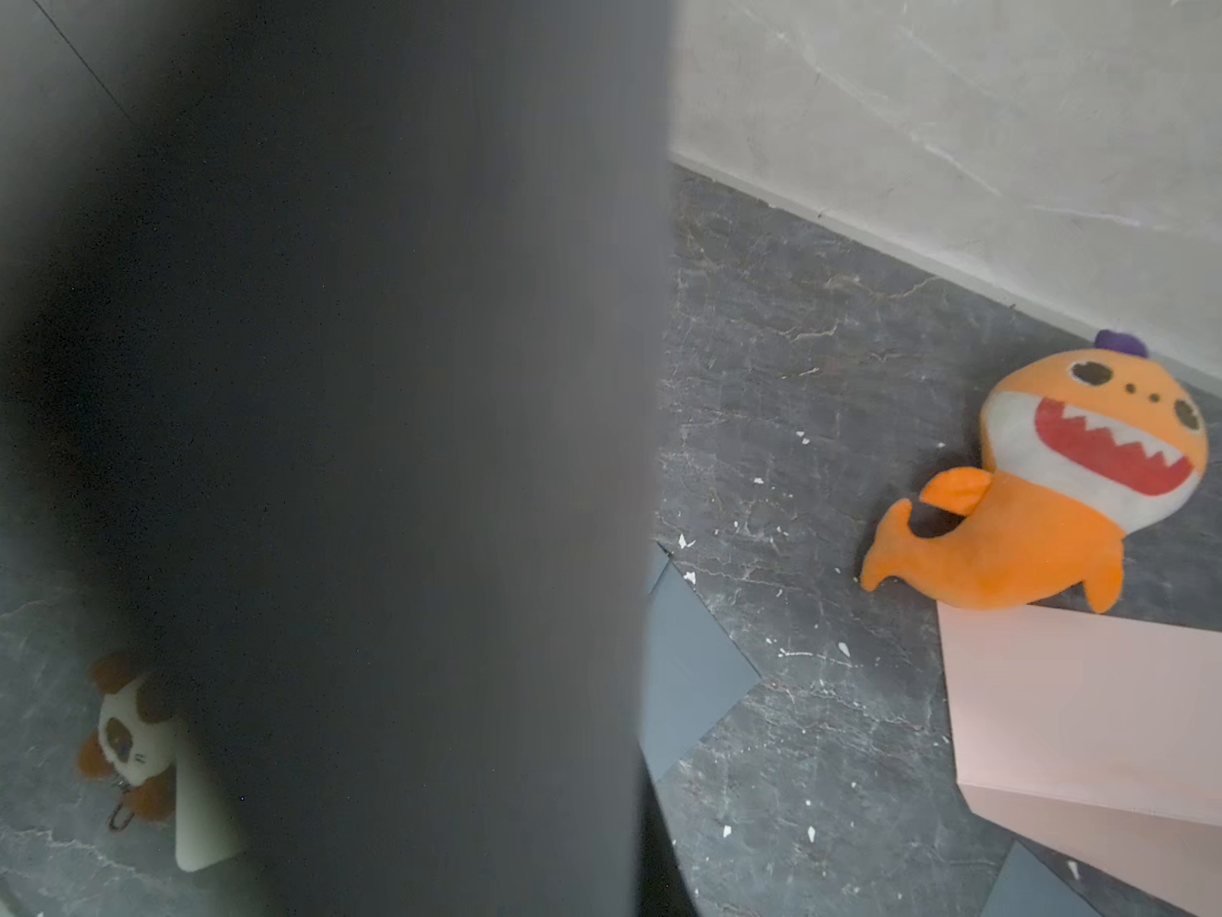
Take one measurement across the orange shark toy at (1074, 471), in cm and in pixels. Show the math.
Physical size ≈ 19.4 cm
Endpoints: (958, 606), (1164, 369)
Apparent size = √((1164 − 958)² + (606 − 369)²) = 314 px
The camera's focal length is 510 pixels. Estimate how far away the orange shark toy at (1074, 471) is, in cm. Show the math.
Distance = focal length × physical size ÷ apparent size = 510 × 19.4 ÷ 314 = 31.5 cm
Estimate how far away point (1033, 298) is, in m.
0.473
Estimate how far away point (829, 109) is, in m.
0.448
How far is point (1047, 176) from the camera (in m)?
0.403
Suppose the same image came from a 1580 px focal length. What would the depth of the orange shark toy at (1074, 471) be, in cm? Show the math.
Distance = focal length × physical size ÷ apparent size = 1580 × 19.4 ÷ 314 = 97.6 cm
